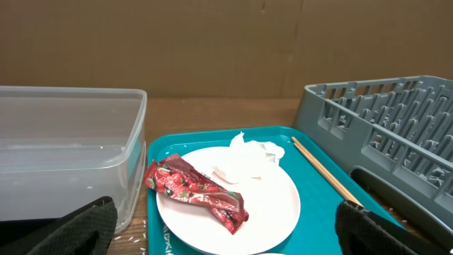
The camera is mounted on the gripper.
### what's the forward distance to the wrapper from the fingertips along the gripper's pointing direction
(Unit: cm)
14.3 cm.

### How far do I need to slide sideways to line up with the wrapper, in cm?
Left by 3.5 cm.

